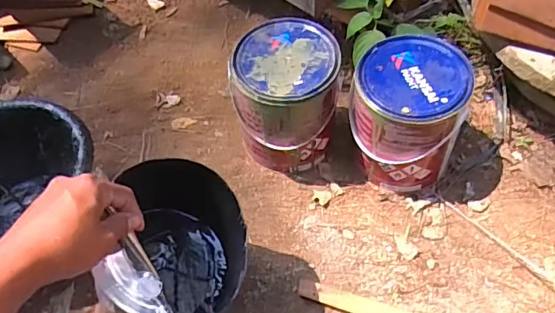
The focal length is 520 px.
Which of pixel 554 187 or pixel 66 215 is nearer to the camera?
pixel 66 215

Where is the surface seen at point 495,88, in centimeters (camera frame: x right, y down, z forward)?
(38.5, -11.9, 91.5)

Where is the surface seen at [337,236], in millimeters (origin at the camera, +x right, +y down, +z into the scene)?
(96, 127, 824)

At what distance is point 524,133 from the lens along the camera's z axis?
0.89m

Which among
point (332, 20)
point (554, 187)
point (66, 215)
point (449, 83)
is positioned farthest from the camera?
point (332, 20)

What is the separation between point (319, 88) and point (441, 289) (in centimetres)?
34.7

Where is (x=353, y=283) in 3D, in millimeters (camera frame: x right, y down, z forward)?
(114, 192, 782)

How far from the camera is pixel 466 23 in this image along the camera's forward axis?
36.57 inches

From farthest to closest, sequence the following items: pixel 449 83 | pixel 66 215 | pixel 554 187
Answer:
pixel 554 187 → pixel 449 83 → pixel 66 215

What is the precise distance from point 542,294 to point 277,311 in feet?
1.25

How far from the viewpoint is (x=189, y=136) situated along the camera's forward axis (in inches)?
37.53

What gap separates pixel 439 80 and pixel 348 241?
0.924 feet

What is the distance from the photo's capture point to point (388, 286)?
2.534 ft

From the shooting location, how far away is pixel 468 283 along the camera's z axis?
0.76 m

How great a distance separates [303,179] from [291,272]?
17.0 centimetres

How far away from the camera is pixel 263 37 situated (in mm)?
798

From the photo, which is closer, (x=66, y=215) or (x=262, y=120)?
(x=66, y=215)

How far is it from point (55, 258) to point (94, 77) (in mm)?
735

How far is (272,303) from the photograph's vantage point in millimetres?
773

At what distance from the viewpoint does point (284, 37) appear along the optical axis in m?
0.80

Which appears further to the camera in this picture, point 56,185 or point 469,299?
point 469,299

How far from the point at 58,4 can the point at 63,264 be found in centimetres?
94.7

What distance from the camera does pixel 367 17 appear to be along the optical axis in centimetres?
86.5
